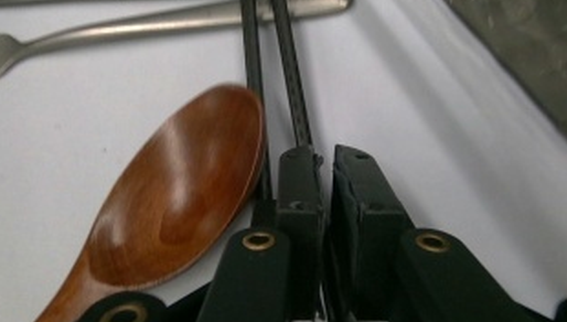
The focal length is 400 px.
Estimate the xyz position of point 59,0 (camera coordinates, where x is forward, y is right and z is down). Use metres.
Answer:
(0.163, -0.093, -0.067)

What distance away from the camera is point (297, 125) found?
11.9 cm

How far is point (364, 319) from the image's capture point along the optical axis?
76mm

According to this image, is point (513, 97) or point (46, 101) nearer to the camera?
point (513, 97)

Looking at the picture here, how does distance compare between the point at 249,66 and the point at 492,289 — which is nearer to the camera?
the point at 492,289

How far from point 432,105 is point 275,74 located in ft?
0.173

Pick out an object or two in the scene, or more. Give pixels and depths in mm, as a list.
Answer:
- reddish-brown wooden spoon (171,194): 114 mm

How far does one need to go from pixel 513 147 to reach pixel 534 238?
0.088 feet

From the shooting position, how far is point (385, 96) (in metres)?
0.128

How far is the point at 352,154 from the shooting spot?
0.093 meters

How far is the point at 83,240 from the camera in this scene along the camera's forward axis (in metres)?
0.123

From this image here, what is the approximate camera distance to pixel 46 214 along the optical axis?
0.422 feet

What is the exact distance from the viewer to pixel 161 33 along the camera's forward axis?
14.9 cm

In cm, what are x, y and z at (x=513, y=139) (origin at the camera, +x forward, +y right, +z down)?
(11.7, 6.8, -0.6)

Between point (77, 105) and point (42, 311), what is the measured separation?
7.2cm

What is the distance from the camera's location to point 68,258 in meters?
0.122

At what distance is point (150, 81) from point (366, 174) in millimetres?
94
